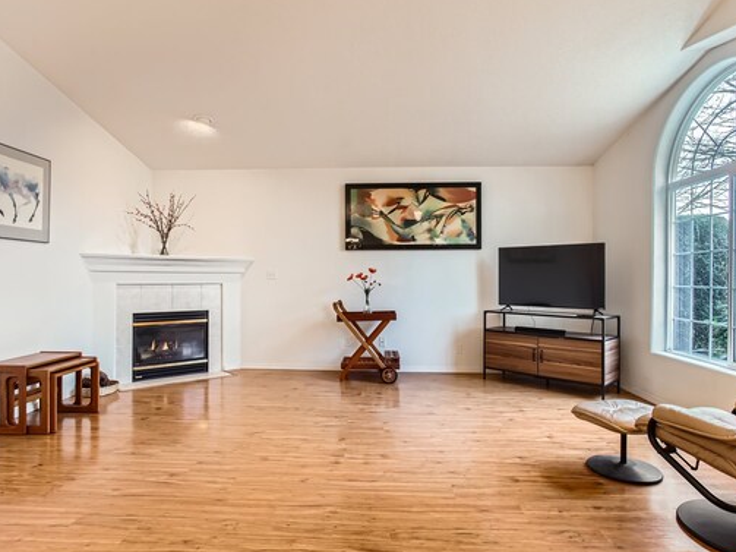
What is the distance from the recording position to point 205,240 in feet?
16.0

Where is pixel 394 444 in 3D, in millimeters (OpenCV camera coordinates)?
(174, 1120, 2676)

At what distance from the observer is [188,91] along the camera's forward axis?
3.48 metres

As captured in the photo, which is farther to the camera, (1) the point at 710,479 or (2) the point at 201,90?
(2) the point at 201,90

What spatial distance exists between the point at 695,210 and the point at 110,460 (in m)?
4.63

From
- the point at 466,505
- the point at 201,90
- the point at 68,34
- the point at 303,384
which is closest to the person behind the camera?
the point at 466,505

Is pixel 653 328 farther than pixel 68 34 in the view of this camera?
Yes

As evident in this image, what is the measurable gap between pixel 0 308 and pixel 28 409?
34.9 inches

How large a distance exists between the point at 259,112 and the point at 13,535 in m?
3.44

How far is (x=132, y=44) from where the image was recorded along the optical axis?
294 centimetres

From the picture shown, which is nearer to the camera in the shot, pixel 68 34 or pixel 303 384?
pixel 68 34

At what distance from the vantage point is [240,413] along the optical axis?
3.26 metres

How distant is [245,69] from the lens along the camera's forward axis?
10.6ft

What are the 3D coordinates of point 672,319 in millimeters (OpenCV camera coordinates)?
(2680, 384, 3571)

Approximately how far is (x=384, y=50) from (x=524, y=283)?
8.86ft

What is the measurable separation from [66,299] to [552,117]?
191 inches

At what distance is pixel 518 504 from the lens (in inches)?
77.9

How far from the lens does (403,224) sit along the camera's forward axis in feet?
15.5

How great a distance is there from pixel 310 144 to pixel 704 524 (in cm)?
415

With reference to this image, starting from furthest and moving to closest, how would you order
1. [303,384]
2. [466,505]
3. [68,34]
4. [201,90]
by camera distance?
[303,384] → [201,90] → [68,34] → [466,505]

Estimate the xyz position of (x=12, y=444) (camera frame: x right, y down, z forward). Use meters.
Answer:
(-2.37, 1.12, 2.62)

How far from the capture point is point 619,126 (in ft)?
12.8

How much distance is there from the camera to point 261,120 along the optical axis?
391 cm
